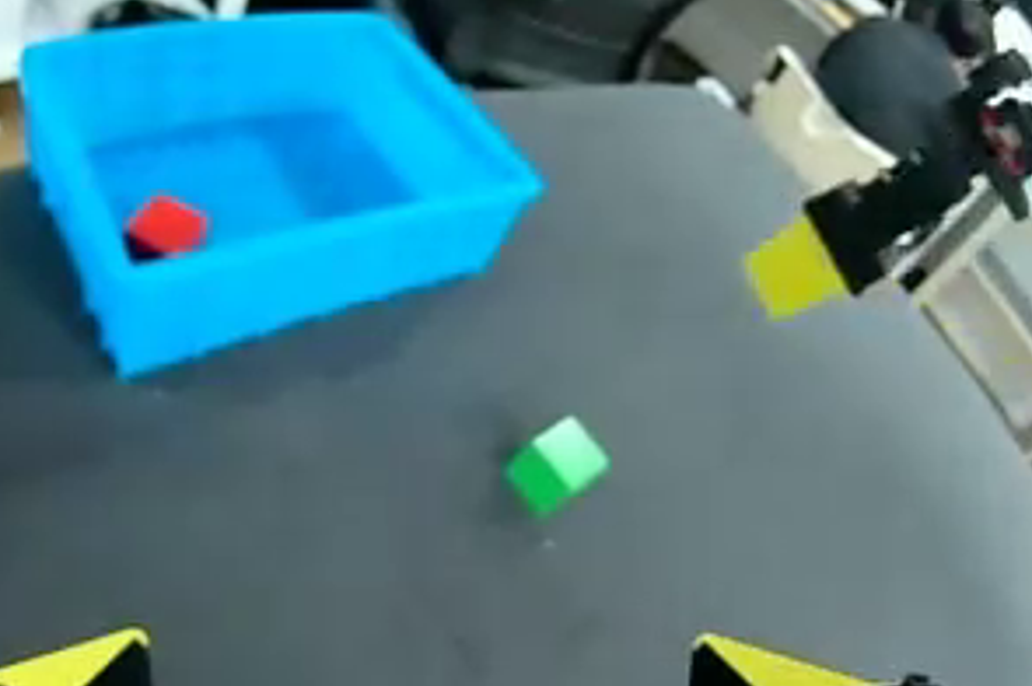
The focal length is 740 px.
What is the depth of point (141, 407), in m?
0.297
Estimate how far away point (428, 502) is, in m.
0.324
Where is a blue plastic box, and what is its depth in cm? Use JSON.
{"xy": [355, 180], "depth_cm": 43.2}
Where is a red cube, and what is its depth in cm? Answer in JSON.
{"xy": [166, 225], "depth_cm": 31.9}
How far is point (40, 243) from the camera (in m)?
0.325
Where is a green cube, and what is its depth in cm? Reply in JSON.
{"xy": [564, 460], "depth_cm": 32.8}
